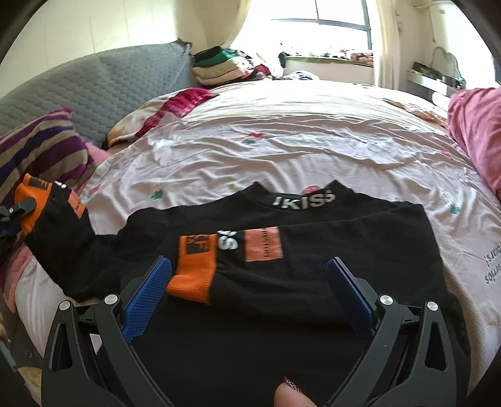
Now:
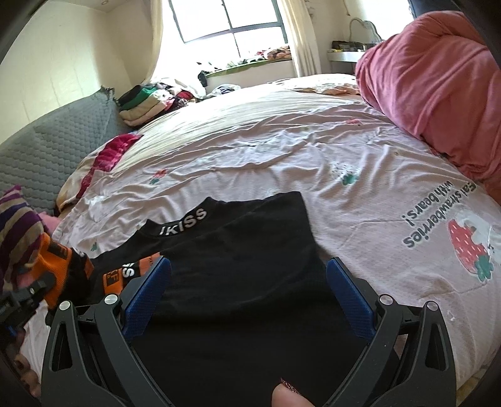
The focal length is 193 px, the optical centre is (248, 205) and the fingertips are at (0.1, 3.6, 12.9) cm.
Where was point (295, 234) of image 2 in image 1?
[428, 247]
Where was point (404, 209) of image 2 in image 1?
[485, 251]
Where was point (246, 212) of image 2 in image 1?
[382, 210]
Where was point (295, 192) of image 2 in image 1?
[420, 206]
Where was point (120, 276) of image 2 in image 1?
[212, 245]
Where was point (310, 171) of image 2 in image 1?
[424, 189]
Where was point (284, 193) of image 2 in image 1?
[412, 203]
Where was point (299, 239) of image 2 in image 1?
[432, 253]
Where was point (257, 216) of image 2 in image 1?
[396, 218]
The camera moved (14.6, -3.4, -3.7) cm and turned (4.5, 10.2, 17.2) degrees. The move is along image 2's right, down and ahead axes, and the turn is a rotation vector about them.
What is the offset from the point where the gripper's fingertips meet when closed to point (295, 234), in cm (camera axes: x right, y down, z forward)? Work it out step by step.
Match in image 1: (428, 247)
Lens distortion: too large to triangulate
Estimated depth ≈ 22.9 cm
Right of the camera = (x − centre x) × depth / focal length = (295 − 248) × 22.9 / 193 = 5.6 cm
Down from the camera = (y − centre y) × depth / focal length = (234 − 205) × 22.9 / 193 = 3.4 cm
Offset = (right, down, depth) − fingertips = (5.6, 3.4, 22.9) − (0.1, 3.6, 12.9) = (5.5, -0.2, 10.0) cm
If I closed now, would that point be between the fingertips? no
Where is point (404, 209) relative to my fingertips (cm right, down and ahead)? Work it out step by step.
Match in image 1: (485, 251)
Lens distortion: too large to triangulate
Estimated depth ≈ 21.5 cm
Right of the camera ≈ 23.0 cm
Down from the camera ≈ 0.6 cm
Offset = (right, down, depth) − fingertips = (23.0, 0.6, 21.5) − (0.1, 3.6, 12.9) = (22.9, -3.0, 8.6) cm
If I closed now, would that point be between the fingertips? no
